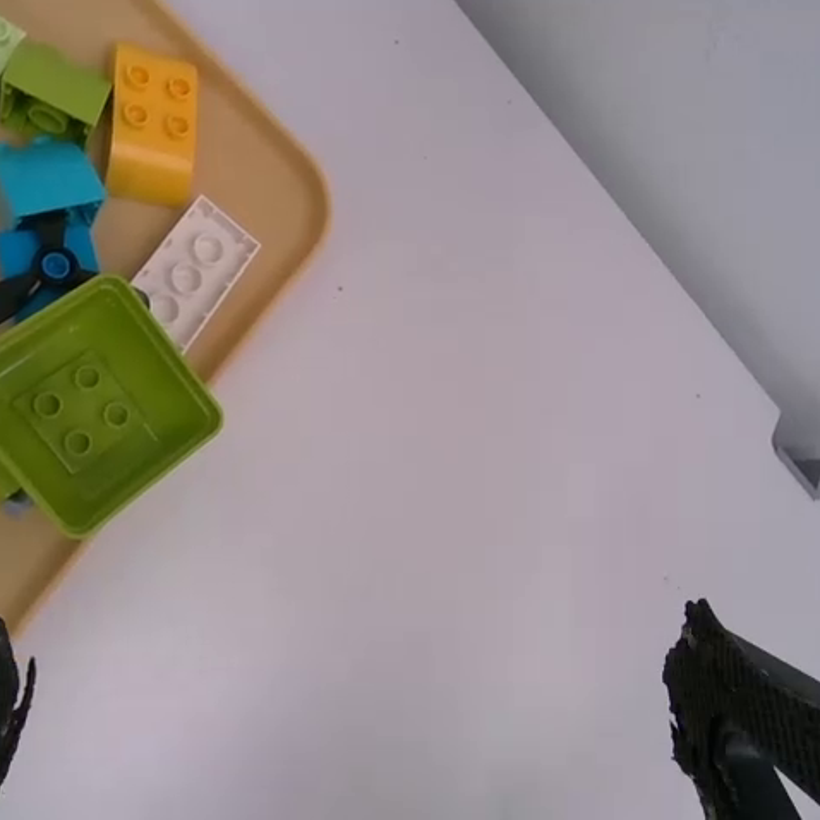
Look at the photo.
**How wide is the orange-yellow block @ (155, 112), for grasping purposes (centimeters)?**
~3.2 cm

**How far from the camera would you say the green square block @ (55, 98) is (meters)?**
~0.232 m

